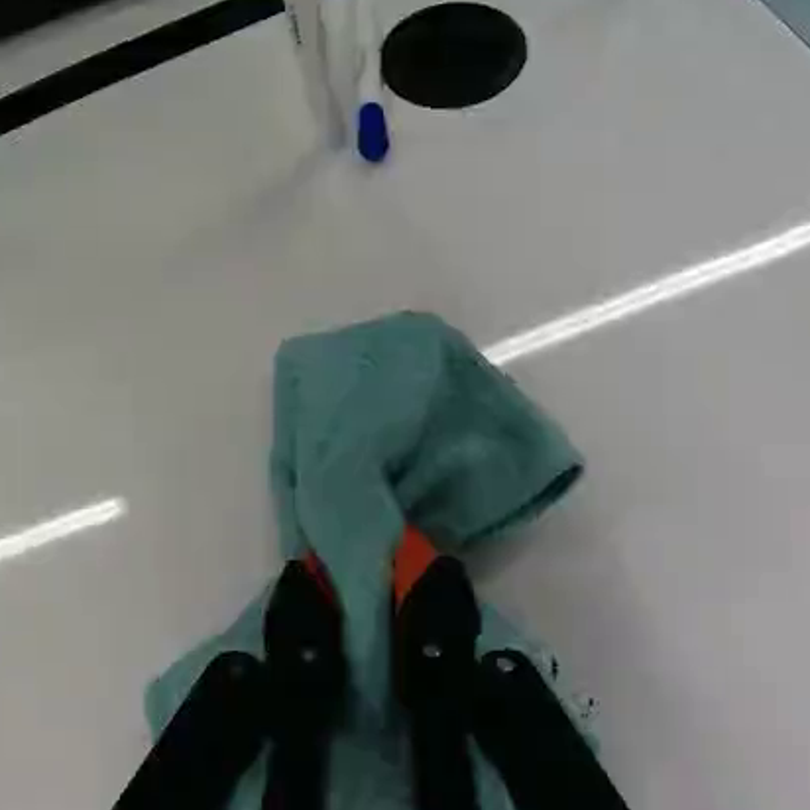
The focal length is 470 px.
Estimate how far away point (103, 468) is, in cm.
24.3
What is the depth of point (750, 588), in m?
0.195
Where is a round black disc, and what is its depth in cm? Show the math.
Pixel: (451, 57)
Endpoints: (382, 56), (525, 56)
Apparent size = 525 - 382 = 143 px
Real size ≈ 8.8 cm
Depth = focal length × real size / apparent size = 470 × 8.8 / 143 = 28.9 cm
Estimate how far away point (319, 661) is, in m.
0.115
